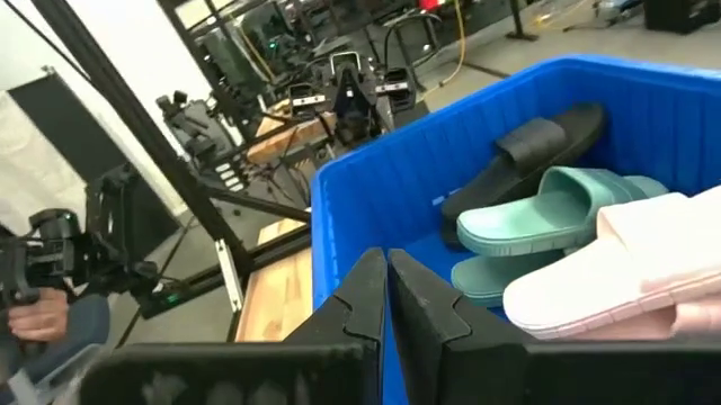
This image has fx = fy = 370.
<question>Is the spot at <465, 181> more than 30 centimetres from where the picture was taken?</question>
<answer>Yep</answer>
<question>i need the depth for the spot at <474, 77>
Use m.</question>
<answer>Around 4.063 metres.</answer>
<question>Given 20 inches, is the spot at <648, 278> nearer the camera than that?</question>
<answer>Yep</answer>
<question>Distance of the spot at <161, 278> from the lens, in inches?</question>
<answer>Around 36.4 inches.</answer>
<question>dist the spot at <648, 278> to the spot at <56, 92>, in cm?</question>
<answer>Roughly 436.9 centimetres in a straight line.</answer>
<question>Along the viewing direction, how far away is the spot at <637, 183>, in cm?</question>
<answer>Maybe 44.0 centimetres.</answer>
